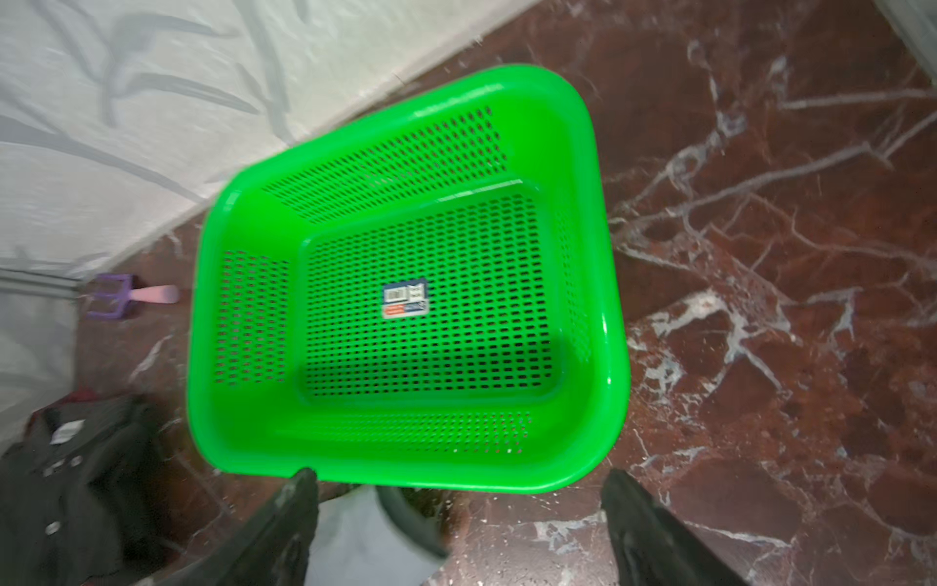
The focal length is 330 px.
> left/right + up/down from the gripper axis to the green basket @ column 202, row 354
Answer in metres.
Move the gripper 0.245 metres left and 0.106 metres down.
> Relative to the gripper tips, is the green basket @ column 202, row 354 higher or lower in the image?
In the image, the green basket @ column 202, row 354 appears higher than the gripper tips.
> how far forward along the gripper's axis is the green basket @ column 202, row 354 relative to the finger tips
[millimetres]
Roughly 204 millimetres ahead of the tips.
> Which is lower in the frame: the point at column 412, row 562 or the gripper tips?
In the frame, the point at column 412, row 562 appears lower than the gripper tips.
